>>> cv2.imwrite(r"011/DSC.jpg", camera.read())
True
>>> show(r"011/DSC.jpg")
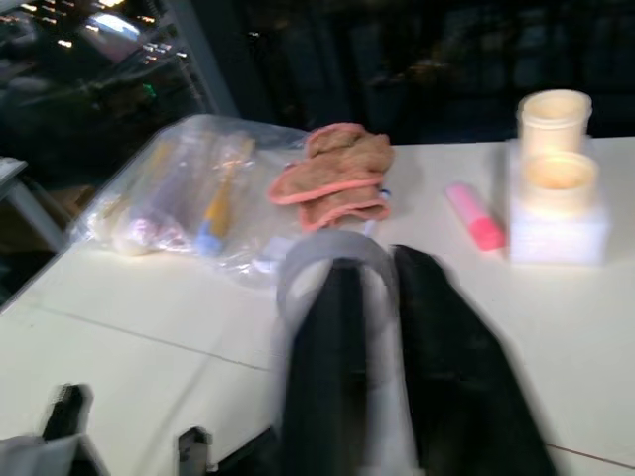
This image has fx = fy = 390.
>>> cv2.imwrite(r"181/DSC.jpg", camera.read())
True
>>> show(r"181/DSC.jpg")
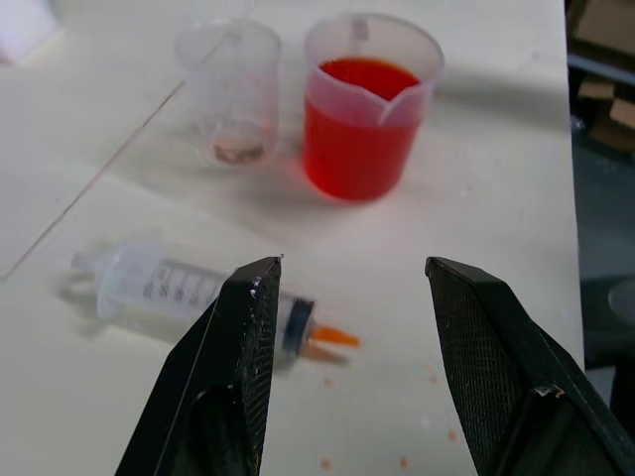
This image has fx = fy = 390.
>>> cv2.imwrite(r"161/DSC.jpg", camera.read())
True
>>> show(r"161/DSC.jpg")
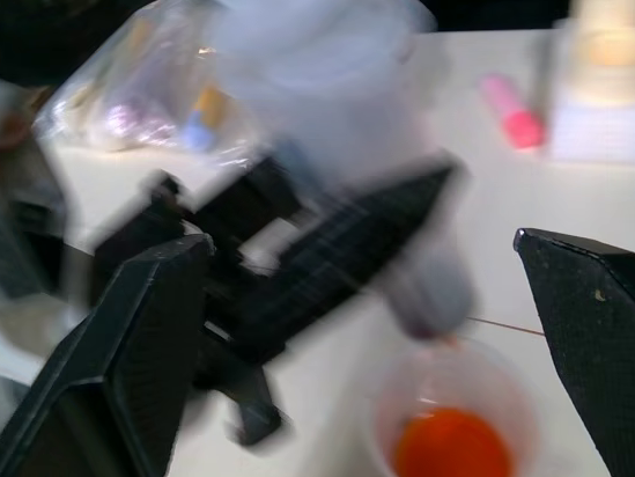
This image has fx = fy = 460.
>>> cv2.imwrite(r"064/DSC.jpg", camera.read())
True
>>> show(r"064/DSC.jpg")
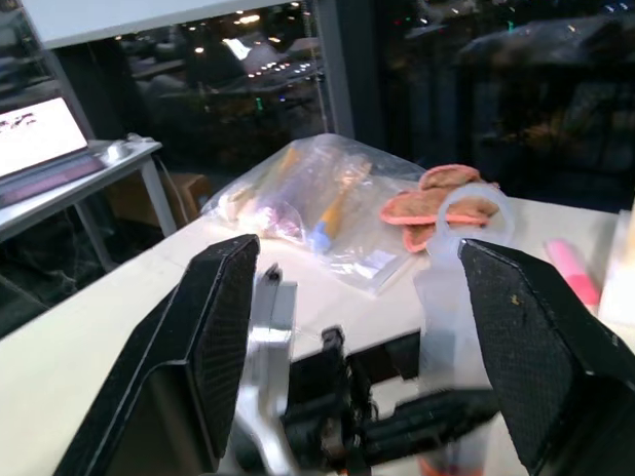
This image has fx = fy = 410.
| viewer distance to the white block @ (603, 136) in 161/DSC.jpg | 353mm |
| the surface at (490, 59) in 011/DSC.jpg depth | 868mm |
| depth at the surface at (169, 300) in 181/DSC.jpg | 231mm |
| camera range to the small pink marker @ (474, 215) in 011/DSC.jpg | 420mm |
